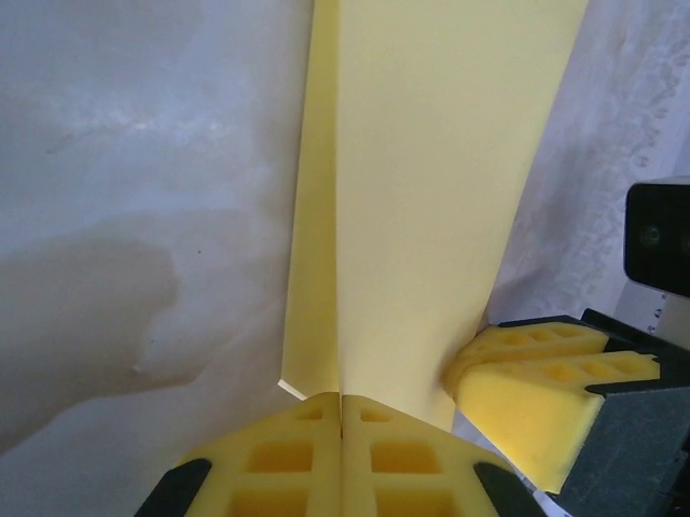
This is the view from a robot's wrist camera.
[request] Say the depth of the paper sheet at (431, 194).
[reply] It's about 10.1 centimetres away.
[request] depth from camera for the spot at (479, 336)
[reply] The spot at (479, 336) sits about 16.4 centimetres away.
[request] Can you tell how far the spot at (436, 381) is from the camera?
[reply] Somewhere near 14.6 centimetres.
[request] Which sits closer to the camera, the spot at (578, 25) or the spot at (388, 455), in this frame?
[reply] The spot at (388, 455), I think.
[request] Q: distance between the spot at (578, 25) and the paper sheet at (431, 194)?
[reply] They're about 8.7 centimetres apart.
